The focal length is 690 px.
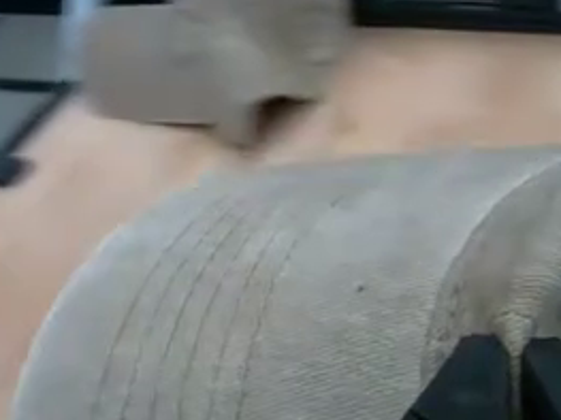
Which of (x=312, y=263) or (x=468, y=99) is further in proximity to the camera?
(x=468, y=99)

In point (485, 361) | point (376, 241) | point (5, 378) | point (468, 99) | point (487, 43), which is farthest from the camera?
point (487, 43)

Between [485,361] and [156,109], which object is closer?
[485,361]

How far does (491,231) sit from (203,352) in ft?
0.187

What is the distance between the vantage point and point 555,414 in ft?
0.235

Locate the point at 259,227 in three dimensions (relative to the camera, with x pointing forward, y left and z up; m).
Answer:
(0.150, 0.004, -0.004)

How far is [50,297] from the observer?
0.457 metres

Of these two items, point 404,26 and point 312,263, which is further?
point 404,26

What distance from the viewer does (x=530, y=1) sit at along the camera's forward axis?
0.580 m

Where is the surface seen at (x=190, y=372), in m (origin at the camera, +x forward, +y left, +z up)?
(0.130, 0.015, -0.029)

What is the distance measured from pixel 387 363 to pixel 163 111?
481 mm

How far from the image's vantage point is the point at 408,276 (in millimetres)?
121

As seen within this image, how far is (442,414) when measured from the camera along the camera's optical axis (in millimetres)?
72

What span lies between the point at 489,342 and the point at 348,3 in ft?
1.905

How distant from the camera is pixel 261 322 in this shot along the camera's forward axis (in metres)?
0.131

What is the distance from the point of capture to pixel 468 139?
497mm

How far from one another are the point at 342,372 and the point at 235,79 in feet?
1.403

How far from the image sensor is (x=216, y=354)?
130 millimetres

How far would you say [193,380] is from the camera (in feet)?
0.424

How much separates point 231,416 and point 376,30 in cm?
57.4

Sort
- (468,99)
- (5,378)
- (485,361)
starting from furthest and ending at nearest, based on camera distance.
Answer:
(468,99) > (5,378) > (485,361)

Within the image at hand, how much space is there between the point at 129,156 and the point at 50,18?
29.4cm

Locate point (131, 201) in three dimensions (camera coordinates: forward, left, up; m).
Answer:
(0.516, 0.099, 0.005)
